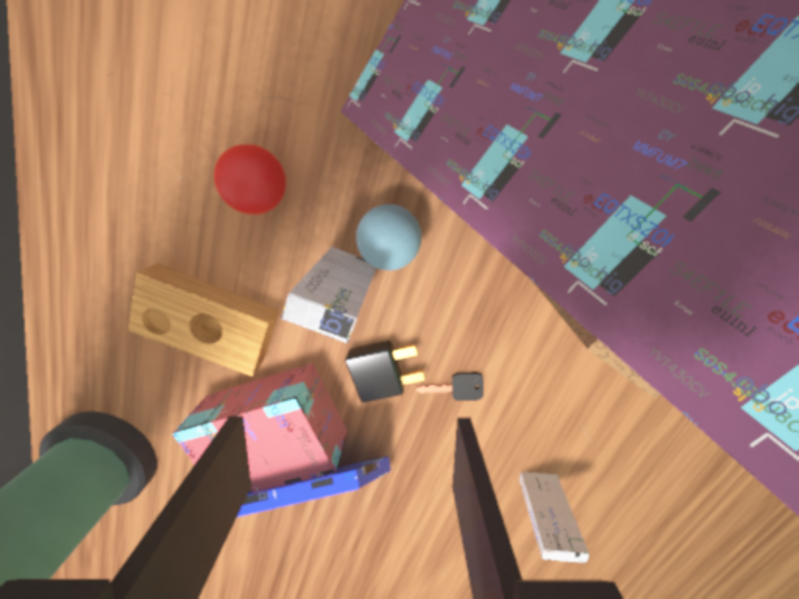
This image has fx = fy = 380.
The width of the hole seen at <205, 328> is 2.3 centimeters.
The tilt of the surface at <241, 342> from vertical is 90°.
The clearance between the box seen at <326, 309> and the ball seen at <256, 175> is 4.0 centimeters.
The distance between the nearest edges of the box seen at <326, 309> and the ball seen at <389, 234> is 0.5 centimeters.
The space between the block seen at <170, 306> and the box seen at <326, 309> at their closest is 5.0 centimeters.
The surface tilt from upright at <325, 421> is 0°.
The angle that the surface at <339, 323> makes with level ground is 1°.
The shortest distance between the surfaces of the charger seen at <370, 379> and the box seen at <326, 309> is 4.5 centimeters.
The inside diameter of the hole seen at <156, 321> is 2.0 centimeters.
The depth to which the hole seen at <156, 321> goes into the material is 0.7 centimeters.
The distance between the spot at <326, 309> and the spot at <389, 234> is 6.1 centimeters.
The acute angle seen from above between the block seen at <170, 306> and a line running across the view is 22°.
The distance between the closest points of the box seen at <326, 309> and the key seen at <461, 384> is 9.0 centimeters.
